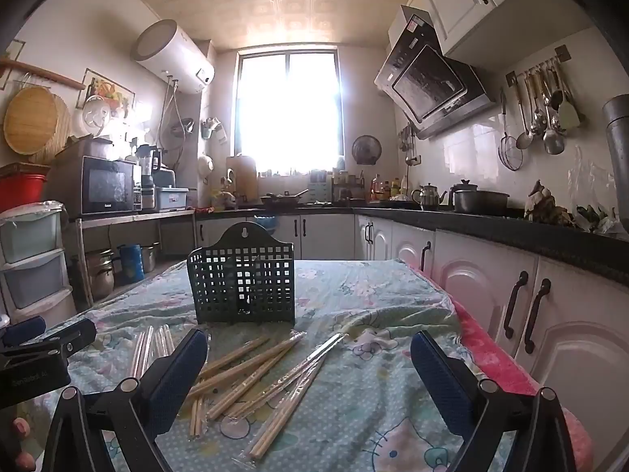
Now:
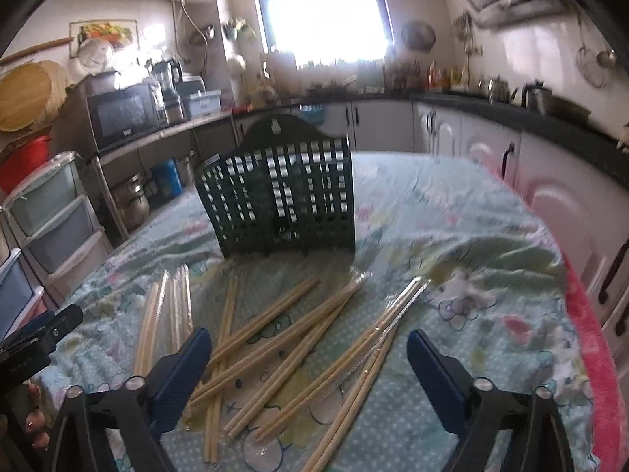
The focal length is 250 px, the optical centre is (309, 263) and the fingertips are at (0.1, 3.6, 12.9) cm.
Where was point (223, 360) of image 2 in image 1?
[204, 377]
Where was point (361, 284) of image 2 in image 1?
[299, 338]
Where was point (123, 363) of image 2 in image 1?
[114, 379]
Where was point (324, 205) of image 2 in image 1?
[274, 290]
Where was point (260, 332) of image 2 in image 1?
[229, 364]
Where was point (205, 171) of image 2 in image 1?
[190, 257]
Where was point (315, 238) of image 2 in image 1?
[267, 313]
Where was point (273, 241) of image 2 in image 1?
[237, 314]
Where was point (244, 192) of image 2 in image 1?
[220, 276]
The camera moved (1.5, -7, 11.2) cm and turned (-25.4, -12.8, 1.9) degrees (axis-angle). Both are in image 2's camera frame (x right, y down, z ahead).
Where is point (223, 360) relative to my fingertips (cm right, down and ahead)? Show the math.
Same point in image 1: (204, 377)
Lens distortion: too large to triangulate
Estimated depth ≈ 19.0 cm
Right of the camera ≈ -7.2 cm
Down from the camera ≈ 8.1 cm
Offset = (right, down, depth) − fingertips = (-7.2, 8.1, 19.0) − (0.1, 3.6, 12.9) = (-7.3, 4.5, 6.1) cm
Between the fingers? no
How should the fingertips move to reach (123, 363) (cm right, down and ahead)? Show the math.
Same point in image 1: (114, 379)
Lens distortion: too large to triangulate
Estimated depth ≈ 19.2 cm
Right of the camera ≈ -19.5 cm
Down from the camera ≈ 10.4 cm
Offset = (right, down, depth) − fingertips = (-19.5, 10.4, 19.2) − (0.1, 3.6, 12.9) = (-19.6, 6.8, 6.3) cm
Between the fingers? no
